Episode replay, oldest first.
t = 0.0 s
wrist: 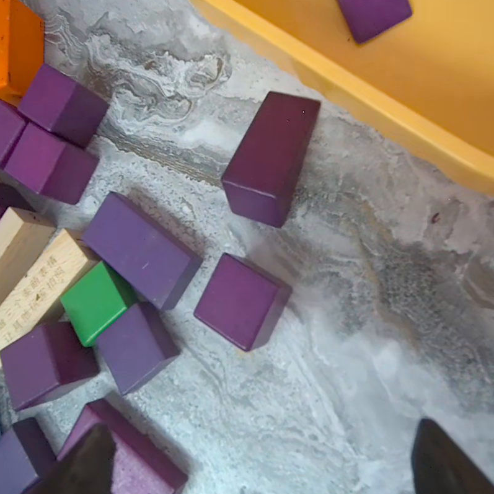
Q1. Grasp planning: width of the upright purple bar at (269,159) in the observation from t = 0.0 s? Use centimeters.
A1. 3.3 cm

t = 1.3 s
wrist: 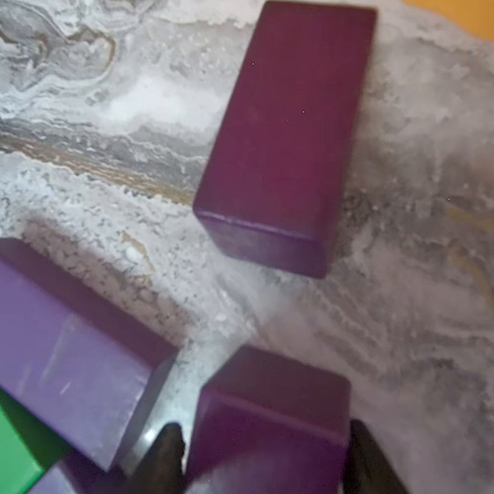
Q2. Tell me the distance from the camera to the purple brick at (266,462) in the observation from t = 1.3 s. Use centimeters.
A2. 8.0 cm

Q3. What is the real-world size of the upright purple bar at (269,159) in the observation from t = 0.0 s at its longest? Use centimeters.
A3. 6.4 cm

